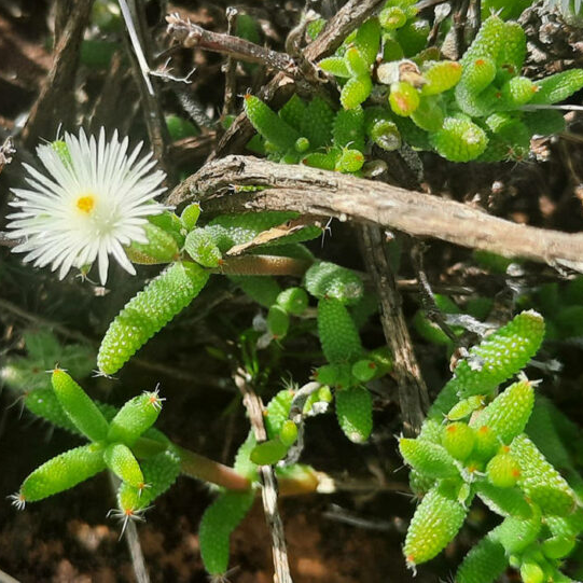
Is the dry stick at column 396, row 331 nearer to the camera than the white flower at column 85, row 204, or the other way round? Going with the white flower.
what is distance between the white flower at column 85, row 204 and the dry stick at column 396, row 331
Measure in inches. Looks like 1.5 inches.
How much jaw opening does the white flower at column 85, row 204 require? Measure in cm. My estimate is 1.6 centimetres.
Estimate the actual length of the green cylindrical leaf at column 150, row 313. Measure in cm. Probably 1.5 centimetres.
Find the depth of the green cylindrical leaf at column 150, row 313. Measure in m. Maybe 0.115 metres.
